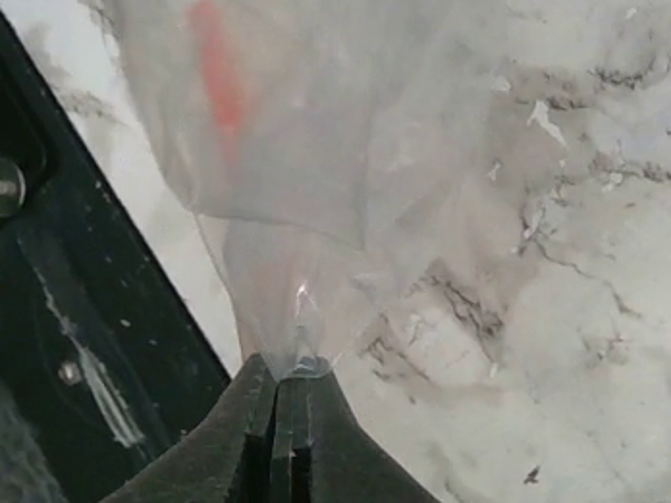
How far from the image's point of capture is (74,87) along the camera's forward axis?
0.406 meters

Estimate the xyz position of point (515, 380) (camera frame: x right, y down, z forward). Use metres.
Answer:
(0.066, 0.048, 0.308)

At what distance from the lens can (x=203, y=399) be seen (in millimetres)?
380

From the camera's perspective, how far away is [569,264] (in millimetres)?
296

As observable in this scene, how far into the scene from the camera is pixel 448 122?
31.4 centimetres

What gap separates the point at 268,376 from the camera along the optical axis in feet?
0.414

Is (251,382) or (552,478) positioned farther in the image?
(552,478)

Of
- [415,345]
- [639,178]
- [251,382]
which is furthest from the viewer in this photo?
[415,345]

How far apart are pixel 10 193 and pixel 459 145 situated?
24.1cm

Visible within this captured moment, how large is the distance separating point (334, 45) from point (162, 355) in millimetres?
163

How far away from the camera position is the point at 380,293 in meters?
0.333

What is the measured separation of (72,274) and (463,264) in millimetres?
204

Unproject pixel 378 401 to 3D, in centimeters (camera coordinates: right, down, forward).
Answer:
(1.7, 6.1, 33.6)

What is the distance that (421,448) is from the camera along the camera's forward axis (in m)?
0.328

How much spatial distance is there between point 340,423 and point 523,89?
8.62 inches

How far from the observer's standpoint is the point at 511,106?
302mm

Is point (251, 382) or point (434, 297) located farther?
point (434, 297)

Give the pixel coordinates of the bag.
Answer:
(313, 51)
